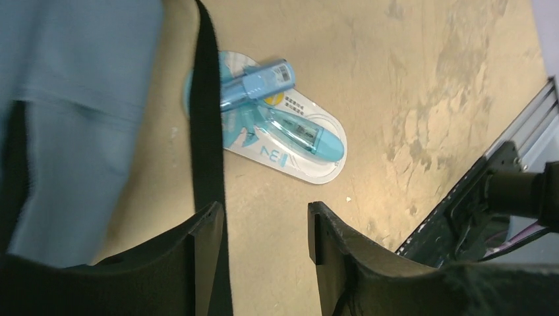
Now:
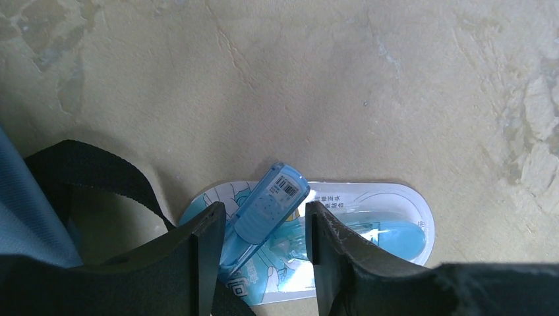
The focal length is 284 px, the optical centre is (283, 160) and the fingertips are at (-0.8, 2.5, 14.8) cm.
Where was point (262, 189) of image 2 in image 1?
[269, 67]
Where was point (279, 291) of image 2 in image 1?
[243, 147]
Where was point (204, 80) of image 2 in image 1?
out of view
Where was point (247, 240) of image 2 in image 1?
[246, 90]
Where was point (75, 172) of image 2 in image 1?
out of view
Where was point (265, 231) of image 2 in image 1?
[259, 92]
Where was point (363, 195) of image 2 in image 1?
[316, 115]
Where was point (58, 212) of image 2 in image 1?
out of view
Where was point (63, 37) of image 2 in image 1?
out of view
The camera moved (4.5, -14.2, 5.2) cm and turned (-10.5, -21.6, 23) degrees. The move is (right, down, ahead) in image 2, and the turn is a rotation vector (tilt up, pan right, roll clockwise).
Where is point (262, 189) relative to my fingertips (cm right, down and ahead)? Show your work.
In image 1: (269, 67)
Lens distortion: small
Without the rotation = (269, 67) rotated by (10.5, 21.6, -23) degrees = (328, -6)
Disparity in y = -6 − 189 = -195 px
Pixels from centre = -6 − 160 = -166 px
Depth = (focal length × move down − pixels from centre × move ahead) / disparity = (284 × (-14.2) − (-166) × 5.2) / (-195) = (-4032.8 − (-863.2)) / (-195) = -3169.6 / (-195) = 16.3 cm
Right of the camera = (x − centre x) × depth / focal length = (262 − 283) × 16.3 / 284 = -1.2 cm
Down from the camera = (y − centre y) × depth / focal length = (189 − 160) × 16.3 / 284 = 1.7 cm
From the fingertips = (right, down, depth) − fingertips = (-1.2, 1.7, 16.3) − (-0.8, 2.5, 14.8) = (-0.4, -0.8, 1.5) cm
Between the fingers? no
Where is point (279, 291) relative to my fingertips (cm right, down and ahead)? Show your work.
In image 1: (243, 147)
Lens distortion: small
Without the rotation = (243, 147) rotated by (10.5, 21.6, -23) degrees = (336, 90)
Disparity in y = 90 − 291 = -201 px
Pixels from centre = 90 − 160 = -70 px
Depth = (focal length × move down − pixels from centre × move ahead) / disparity = (284 × (-14.2) − (-70) × 5.2) / (-201) = (-4032.8 − (-364)) / (-201) = -3668.8 / (-201) = 18.3 cm
Right of the camera = (x − centre x) × depth / focal length = (279 − 283) × 18.3 / 284 = -0.3 cm
Down from the camera = (y − centre y) × depth / focal length = (291 − 160) × 18.3 / 284 = 8.4 cm
From the fingertips = (right, down, depth) − fingertips = (-0.3, 8.4, 18.3) − (-0.8, 2.5, 14.8) = (0.5, 5.9, 3.5) cm
Between the fingers? no
